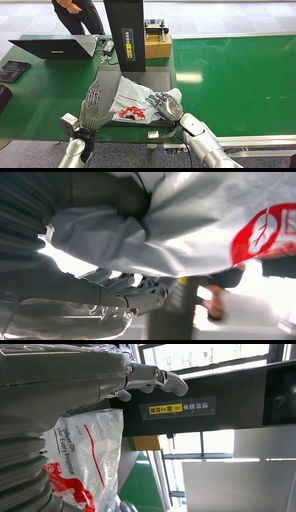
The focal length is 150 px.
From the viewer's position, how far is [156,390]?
1.384ft
